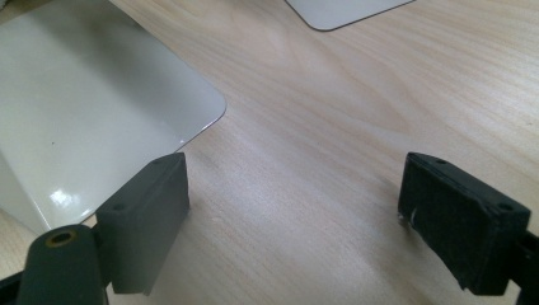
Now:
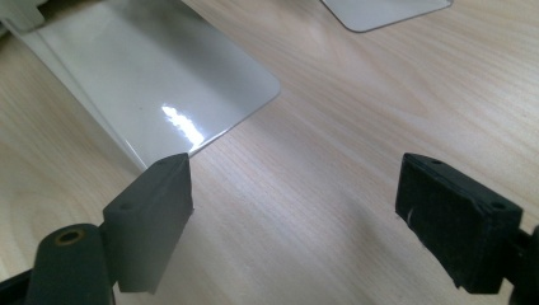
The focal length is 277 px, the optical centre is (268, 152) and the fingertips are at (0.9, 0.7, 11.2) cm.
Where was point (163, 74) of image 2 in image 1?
[86, 98]
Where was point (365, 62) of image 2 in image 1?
[332, 67]
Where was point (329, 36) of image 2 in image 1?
[290, 38]
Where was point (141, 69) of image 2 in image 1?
[61, 93]
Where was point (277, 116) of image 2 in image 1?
[220, 142]
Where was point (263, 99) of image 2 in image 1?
[204, 122]
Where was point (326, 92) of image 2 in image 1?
[282, 107]
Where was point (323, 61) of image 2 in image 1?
[281, 69]
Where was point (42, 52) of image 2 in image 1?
out of view
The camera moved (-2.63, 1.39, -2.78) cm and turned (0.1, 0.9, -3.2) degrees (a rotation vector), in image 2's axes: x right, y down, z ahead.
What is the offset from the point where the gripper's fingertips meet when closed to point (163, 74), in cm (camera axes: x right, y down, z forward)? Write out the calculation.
In image 1: (86, 98)
Lens distortion: small
With the camera's turn undone = (86, 98) rotated by (-0.1, -0.9, 3.2) degrees = (83, 88)
Disparity in x = 83 - 163 = -80 px
Pixels from centre = 83 - 268 = -185 px
Depth = (focal length · move right - pixels from centre · move ahead) / disparity = (277 · (-2.63) - (-185) · (-2.78)) / (-80) = (-728.51 - 514.3) / (-80) = -1242.81 / (-80) = 15.5 cm
Right of the camera = (x - centre x) · depth / focal length = (163 - 268) · 15.5 / 277 = -5.9 cm
Down from the camera = (y - centre y) · depth / focal length = (74 - 152) · 15.5 / 277 = -4.4 cm
From the fingertips = (right, down, depth) - fingertips = (-5.9, -4.4, 15.5) - (0.9, 0.7, 11.2) = (-6.8, -5.1, 4.3) cm
Between the fingers? no
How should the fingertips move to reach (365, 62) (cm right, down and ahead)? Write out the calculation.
In image 1: (332, 67)
Lens distortion: small
With the camera's turn undone = (332, 67) rotated by (-0.1, -0.9, 3.2) degrees = (332, 71)
Disparity in x = 332 - 365 = -33 px
Pixels from centre = 332 - 268 = 64 px
Depth = (focal length · move right - pixels from centre · move ahead) / disparity = (277 · (-2.63) - 64 · (-2.78)) / (-33) = (-728.51 - (-177.92)) / (-33) = -550.59 / (-33) = 16.7 cm
Right of the camera = (x - centre x) · depth / focal length = (365 - 268) · 16.7 / 277 = 5.8 cm
Down from the camera = (y - centre y) · depth / focal length = (62 - 152) · 16.7 / 277 = -5.4 cm
From the fingertips = (right, down, depth) - fingertips = (5.8, -5.4, 16.7) - (0.9, 0.7, 11.2) = (4.9, -6.1, 5.5) cm
Between the fingers? no
